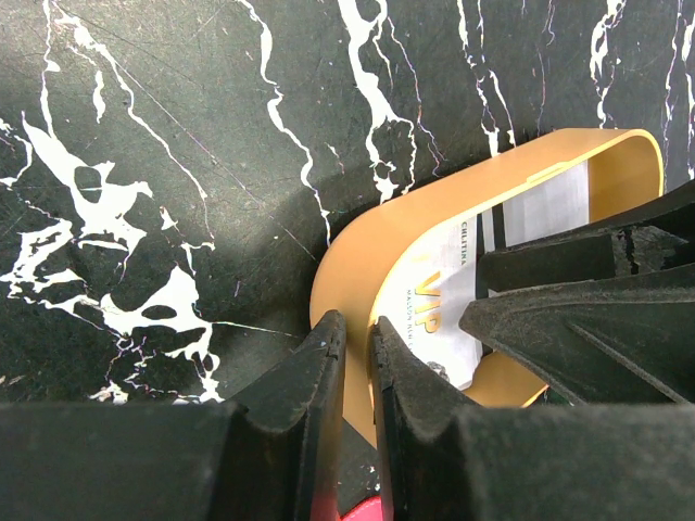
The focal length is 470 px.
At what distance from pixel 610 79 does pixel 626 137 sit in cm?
8.5

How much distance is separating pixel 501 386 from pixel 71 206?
0.182 m

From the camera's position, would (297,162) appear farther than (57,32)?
Yes

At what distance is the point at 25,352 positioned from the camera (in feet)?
0.421

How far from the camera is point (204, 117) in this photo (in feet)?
0.458

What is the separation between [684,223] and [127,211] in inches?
7.31

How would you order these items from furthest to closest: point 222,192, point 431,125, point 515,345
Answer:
point 431,125, point 515,345, point 222,192

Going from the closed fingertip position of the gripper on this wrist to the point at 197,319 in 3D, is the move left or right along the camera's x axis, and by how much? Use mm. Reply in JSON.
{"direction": "left", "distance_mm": 52}

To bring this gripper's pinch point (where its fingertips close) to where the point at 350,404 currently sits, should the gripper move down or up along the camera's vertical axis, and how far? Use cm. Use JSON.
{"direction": "down", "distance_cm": 2.9}

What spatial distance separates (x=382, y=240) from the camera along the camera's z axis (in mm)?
150

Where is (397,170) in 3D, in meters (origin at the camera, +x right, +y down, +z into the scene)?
(0.020, -0.035, 0.186)

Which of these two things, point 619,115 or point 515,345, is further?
point 619,115

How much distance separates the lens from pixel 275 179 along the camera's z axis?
0.515 ft

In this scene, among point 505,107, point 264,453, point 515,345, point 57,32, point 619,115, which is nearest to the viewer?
point 264,453

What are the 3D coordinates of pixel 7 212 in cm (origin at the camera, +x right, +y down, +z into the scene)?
(-8.5, -1.2, 11.9)

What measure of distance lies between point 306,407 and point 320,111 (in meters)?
0.114

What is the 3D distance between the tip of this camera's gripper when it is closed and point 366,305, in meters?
0.011

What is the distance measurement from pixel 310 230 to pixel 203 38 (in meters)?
0.069

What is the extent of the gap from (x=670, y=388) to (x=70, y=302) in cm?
18.2

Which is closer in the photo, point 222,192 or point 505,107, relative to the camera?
point 222,192

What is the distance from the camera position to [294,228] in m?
0.166

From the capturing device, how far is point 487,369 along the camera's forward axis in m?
0.219

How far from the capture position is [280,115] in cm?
15.2

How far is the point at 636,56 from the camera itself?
264 mm

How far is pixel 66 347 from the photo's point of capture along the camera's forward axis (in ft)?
0.439

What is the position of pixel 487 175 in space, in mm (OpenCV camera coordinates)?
(54, -33, 179)

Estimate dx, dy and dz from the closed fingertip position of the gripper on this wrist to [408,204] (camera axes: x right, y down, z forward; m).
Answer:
(0.019, -0.039, 0.017)
